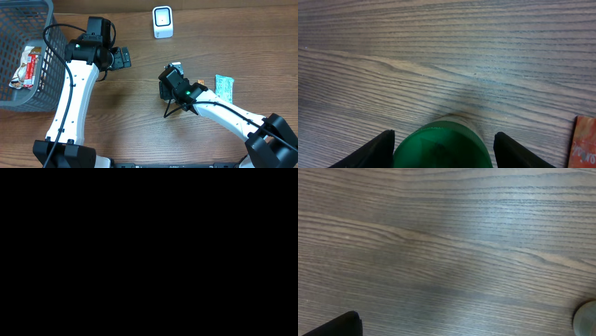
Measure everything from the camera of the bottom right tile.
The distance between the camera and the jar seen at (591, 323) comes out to 3 in.
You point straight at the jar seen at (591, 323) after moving 2 in to the right and 0 in up.
